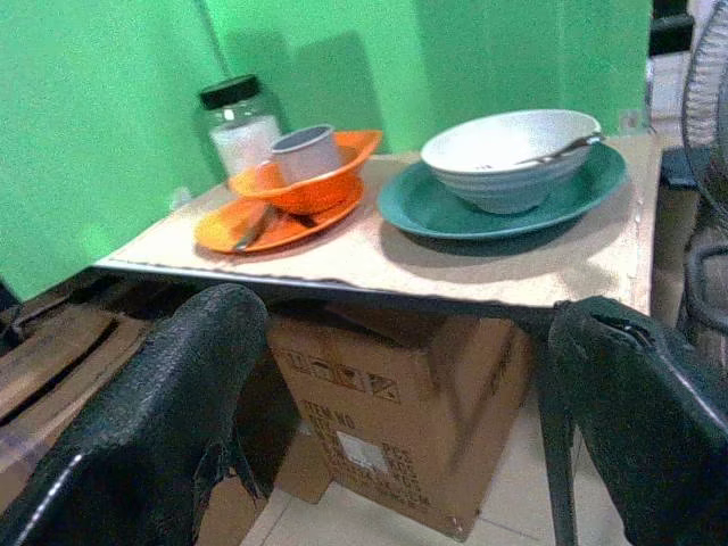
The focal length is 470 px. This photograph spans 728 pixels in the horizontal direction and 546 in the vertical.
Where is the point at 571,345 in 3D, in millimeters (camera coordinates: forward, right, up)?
(89, 40, -13)

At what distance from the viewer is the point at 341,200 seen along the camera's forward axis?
0.529 metres

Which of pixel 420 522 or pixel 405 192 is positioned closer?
pixel 405 192

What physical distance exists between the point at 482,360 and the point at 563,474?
0.289m

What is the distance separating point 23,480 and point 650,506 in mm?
727

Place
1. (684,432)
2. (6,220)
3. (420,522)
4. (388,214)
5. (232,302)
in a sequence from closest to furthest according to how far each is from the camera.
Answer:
(684,432)
(232,302)
(388,214)
(6,220)
(420,522)

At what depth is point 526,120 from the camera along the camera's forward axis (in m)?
0.455

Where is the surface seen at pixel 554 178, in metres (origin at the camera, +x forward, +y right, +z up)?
(0.369, 0.149, 0.079)

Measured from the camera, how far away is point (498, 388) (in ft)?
2.792

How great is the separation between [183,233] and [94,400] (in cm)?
59.3

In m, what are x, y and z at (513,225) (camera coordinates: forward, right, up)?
(0.399, 0.126, 0.043)

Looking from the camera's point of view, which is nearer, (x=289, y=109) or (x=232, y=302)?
(x=232, y=302)

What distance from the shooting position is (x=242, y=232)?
21.42 inches

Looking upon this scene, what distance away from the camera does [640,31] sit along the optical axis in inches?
17.90

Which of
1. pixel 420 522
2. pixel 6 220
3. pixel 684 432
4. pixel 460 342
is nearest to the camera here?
pixel 684 432

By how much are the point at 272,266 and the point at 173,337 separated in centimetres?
39.6

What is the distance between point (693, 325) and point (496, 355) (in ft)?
0.969

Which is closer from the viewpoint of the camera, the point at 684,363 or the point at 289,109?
the point at 684,363

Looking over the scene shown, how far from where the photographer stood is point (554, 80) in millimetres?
512

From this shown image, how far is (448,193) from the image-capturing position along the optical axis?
0.480 m

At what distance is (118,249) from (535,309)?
0.561 m

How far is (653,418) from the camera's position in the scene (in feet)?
0.219

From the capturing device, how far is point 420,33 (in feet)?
1.816
